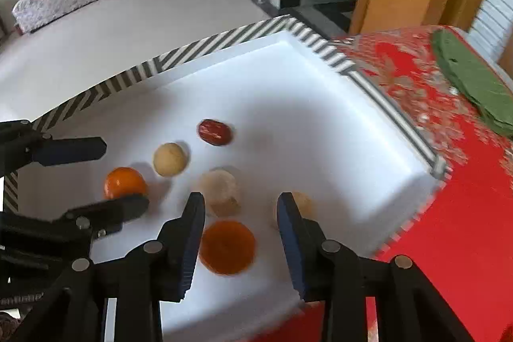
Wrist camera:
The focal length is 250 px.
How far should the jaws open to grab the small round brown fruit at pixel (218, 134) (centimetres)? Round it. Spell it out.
Two centimetres.
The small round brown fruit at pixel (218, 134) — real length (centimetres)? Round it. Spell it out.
Three centimetres.
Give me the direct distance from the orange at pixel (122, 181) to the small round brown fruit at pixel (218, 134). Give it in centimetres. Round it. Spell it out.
Eight centimetres.
